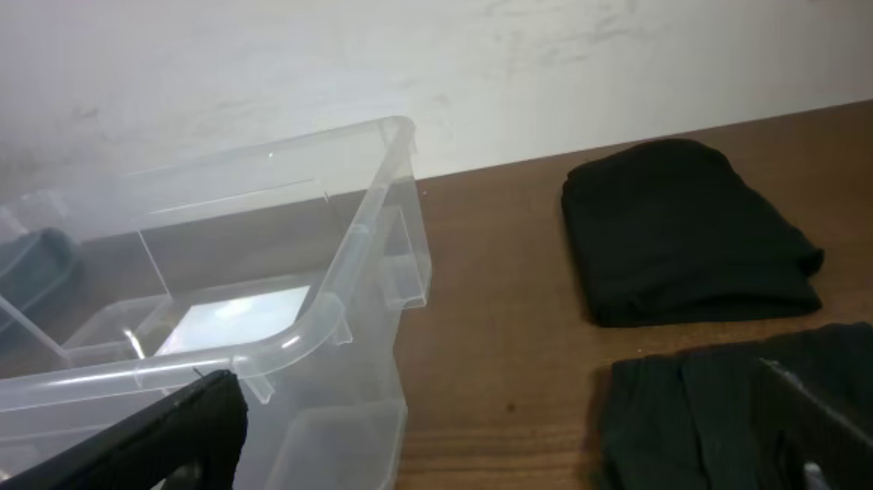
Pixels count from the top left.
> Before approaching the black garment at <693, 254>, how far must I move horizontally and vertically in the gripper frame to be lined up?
15.0 centimeters to the right / 9.4 centimeters down
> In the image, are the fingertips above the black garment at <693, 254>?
nope
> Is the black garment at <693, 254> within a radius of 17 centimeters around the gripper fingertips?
nope
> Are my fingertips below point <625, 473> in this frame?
nope
